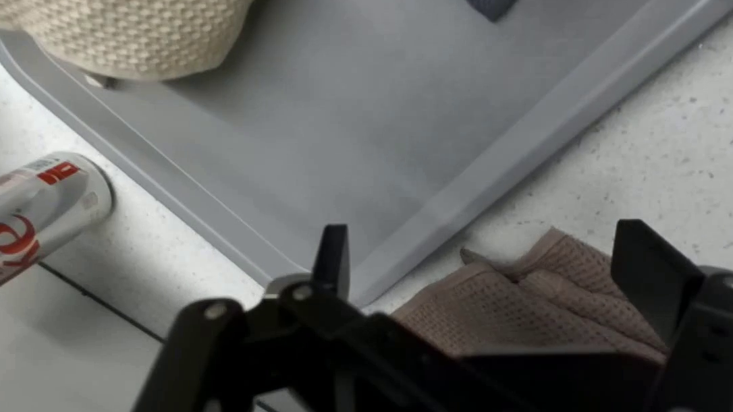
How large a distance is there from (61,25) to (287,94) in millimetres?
106

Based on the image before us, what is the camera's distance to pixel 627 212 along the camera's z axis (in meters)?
0.245

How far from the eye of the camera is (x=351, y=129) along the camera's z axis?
0.271 m

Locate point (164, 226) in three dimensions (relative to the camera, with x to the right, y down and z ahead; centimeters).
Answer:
(-14.4, 1.4, 36.0)

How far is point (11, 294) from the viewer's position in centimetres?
40.6

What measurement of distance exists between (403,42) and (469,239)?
116mm

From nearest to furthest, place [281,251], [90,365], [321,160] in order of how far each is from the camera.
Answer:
[321,160] < [281,251] < [90,365]

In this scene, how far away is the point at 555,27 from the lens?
0.213 metres

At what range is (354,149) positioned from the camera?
0.907 feet

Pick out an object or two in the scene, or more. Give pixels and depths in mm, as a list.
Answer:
- silver can [33, 226]: 308 mm
- folded brown cloth [525, 306]: 243 mm

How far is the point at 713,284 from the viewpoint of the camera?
0.108 m

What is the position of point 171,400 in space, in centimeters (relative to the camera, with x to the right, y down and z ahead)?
(-3.2, 3.2, 8.4)

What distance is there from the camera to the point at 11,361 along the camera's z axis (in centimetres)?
37.0

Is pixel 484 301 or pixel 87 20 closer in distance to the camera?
pixel 87 20

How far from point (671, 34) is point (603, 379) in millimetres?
163

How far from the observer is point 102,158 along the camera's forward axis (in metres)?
0.348

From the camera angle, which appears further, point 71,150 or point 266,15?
point 71,150

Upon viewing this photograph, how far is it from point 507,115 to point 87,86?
0.855 feet
